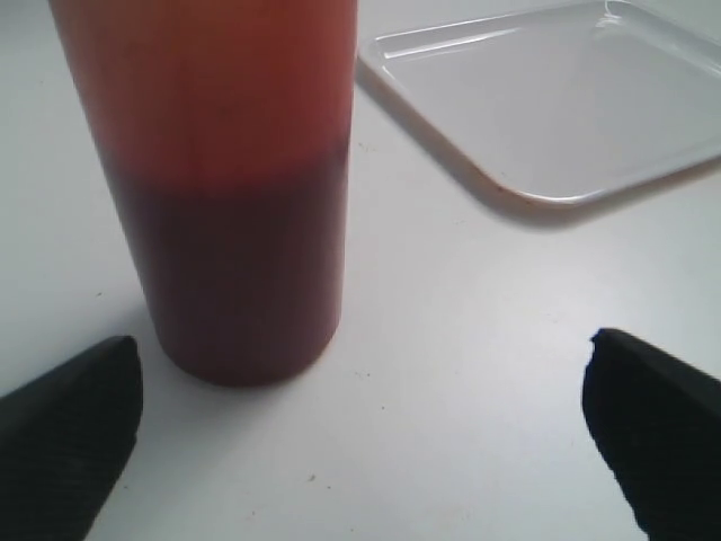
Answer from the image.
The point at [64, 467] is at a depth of 8.1 cm.
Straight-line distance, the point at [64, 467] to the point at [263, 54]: 7.8 cm.
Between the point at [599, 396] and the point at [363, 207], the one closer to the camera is the point at [599, 396].
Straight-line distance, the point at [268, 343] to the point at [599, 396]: 10.5 cm.
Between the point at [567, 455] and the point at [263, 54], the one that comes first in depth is the point at [263, 54].
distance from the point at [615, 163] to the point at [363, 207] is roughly 14.7 cm
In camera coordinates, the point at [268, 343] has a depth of 17.7 cm.
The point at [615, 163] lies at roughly 30.7 cm from the camera.
